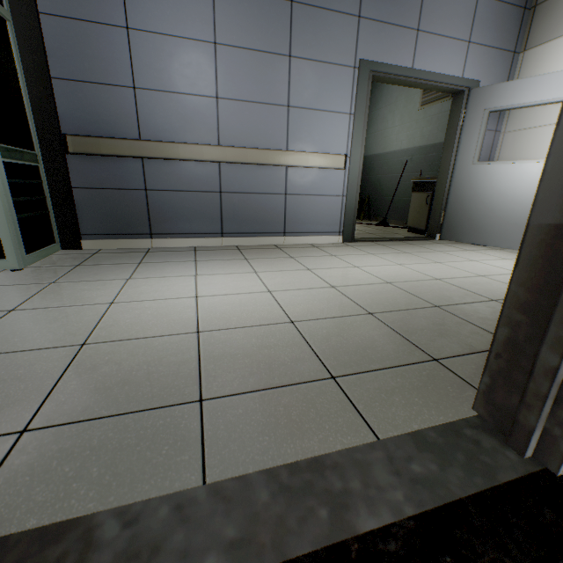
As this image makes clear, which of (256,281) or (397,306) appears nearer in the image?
(397,306)

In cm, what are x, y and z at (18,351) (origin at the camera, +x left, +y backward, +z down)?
(113, -121, 30)

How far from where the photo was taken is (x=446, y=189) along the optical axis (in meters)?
4.26

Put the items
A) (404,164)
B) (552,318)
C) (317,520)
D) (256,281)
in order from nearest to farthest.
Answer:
(317,520) < (552,318) < (256,281) < (404,164)

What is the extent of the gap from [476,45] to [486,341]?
14.4 feet

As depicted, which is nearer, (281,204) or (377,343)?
(377,343)

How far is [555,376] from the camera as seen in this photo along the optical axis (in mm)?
707

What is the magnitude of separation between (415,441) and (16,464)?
3.58ft

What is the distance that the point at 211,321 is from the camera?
154cm

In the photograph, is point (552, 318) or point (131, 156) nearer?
point (552, 318)

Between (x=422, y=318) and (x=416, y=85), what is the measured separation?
143 inches

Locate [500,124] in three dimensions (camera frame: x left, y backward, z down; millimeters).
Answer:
(-3271, -4195, -2340)

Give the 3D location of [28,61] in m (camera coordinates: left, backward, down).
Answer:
(2.28, -2.54, -1.98)

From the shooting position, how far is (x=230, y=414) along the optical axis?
35.8 inches

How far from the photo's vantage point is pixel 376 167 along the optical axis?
23.1 feet

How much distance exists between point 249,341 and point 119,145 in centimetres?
274

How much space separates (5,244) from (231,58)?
2.76 m

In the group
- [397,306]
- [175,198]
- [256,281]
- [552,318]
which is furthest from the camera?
[175,198]

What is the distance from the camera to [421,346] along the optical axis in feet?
4.45

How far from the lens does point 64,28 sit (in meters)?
2.55

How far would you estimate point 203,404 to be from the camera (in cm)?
95

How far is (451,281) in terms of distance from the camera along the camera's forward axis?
7.79ft

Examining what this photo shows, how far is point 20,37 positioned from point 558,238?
4029mm
